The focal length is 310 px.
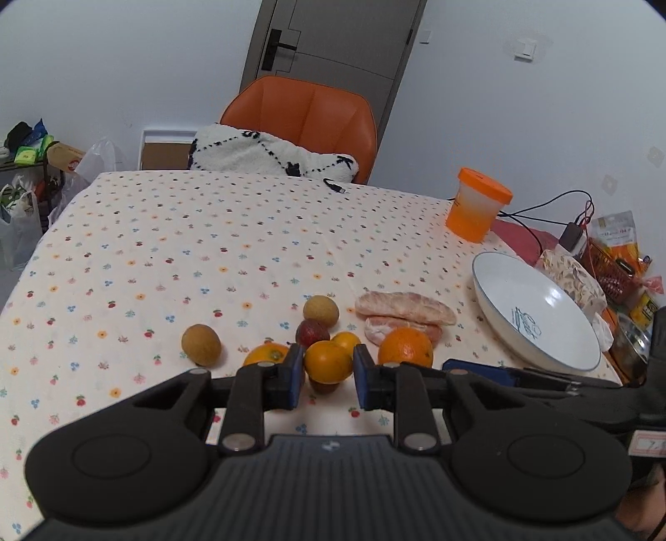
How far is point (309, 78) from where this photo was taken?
136.3cm

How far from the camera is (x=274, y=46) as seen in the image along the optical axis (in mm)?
1193

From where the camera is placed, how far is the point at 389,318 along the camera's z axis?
0.250 m

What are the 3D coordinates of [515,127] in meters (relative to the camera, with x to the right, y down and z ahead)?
(0.692, -0.565, 0.904)

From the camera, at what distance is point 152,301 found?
21.1 cm

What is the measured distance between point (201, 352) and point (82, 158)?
5.113 feet

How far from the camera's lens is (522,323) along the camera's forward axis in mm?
315

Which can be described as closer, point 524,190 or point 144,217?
point 144,217

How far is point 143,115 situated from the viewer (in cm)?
118.5

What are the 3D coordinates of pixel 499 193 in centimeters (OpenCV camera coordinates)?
(26.3, -13.2, 41.8)

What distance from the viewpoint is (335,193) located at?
481mm

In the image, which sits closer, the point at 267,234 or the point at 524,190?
the point at 267,234

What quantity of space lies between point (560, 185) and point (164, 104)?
1.723 m

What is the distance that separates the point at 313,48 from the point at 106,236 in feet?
4.970

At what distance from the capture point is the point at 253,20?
1077mm

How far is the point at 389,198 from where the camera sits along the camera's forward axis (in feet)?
1.740

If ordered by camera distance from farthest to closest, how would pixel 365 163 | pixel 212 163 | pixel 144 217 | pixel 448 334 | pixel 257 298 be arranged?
pixel 365 163 → pixel 212 163 → pixel 144 217 → pixel 448 334 → pixel 257 298

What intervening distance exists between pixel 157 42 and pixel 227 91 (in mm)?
476

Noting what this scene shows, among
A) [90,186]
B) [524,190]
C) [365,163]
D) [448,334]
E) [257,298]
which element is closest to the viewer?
[257,298]

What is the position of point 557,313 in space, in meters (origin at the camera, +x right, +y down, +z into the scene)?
(0.309, 0.048, 0.337)

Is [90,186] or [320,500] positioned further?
[90,186]

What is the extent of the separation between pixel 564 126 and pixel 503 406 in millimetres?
1108

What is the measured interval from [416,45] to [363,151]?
1150 millimetres
